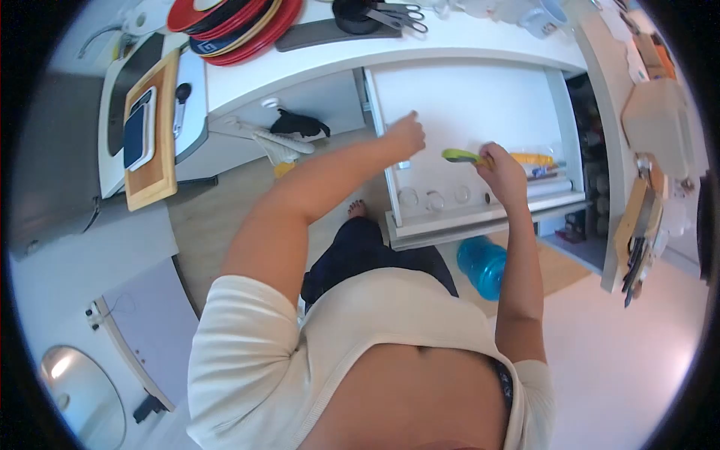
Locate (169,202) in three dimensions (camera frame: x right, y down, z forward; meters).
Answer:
(-1.284, -0.171, 1.136)

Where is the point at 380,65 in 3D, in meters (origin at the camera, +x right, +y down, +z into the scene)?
(0.043, -0.372, 0.430)

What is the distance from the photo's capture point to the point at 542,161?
43.9 cm

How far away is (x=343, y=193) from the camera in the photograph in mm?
305

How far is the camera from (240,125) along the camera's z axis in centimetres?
49.7

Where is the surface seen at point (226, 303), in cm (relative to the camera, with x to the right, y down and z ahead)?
(-10.0, 5.6, 14.2)

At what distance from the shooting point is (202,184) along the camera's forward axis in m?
1.194

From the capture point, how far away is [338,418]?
0.118 meters

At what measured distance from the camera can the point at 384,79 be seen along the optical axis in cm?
44.6

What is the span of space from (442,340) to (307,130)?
688 millimetres

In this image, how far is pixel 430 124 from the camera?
1.581 feet

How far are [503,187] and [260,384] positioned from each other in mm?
389

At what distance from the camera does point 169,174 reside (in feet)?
1.149

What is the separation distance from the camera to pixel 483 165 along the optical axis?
35.7cm

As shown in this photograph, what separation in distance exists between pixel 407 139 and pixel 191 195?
143.2 cm
